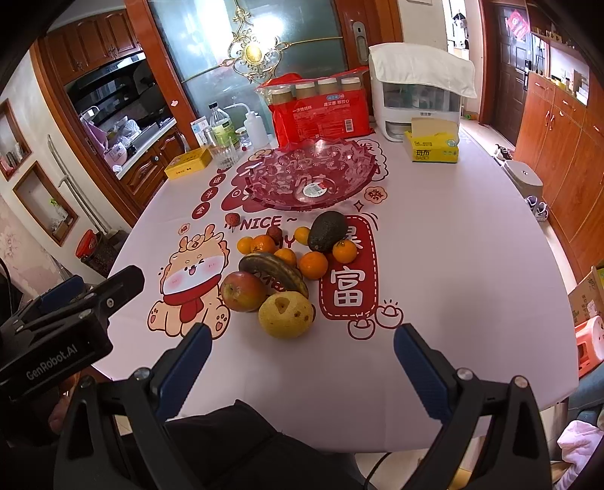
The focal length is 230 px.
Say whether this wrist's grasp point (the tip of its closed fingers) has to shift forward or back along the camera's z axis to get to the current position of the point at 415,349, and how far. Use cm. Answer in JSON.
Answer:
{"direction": "back", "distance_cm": 4.0}

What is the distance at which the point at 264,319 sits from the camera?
0.295 meters

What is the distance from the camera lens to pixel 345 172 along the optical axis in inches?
19.77

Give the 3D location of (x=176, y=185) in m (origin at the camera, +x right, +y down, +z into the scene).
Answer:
(-0.454, -0.267, 0.708)

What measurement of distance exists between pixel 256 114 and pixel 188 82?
0.322m

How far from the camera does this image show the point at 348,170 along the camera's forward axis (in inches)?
19.33

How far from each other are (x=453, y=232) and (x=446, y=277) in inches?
4.13

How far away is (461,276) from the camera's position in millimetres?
317

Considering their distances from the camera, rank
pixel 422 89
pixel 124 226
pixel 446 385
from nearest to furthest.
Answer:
pixel 446 385
pixel 422 89
pixel 124 226

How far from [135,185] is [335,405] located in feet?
5.698

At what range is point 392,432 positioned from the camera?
0.218 meters

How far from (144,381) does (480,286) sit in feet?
1.392

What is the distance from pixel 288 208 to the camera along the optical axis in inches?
15.48

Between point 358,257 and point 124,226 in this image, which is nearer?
point 358,257

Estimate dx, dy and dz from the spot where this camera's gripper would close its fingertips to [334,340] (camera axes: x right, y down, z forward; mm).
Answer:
(44, 78, 183)

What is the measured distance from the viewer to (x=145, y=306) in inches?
16.51

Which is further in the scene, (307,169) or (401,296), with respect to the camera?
(307,169)

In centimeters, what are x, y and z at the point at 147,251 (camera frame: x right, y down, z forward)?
(-42.8, -2.3, 53.0)

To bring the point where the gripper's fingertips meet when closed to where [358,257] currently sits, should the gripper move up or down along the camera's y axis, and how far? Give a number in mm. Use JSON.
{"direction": "up", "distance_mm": 40}

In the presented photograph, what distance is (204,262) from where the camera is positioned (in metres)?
0.451

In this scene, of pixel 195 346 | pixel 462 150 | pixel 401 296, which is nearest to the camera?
pixel 195 346

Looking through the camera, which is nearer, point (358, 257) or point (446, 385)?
point (446, 385)

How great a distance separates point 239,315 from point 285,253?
12.8cm

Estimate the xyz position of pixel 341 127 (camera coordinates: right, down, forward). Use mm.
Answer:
(115, -391, 594)

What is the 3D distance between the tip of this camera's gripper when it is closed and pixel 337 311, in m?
0.217

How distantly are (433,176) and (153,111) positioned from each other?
258.8cm

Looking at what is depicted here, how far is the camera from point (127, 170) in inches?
45.25
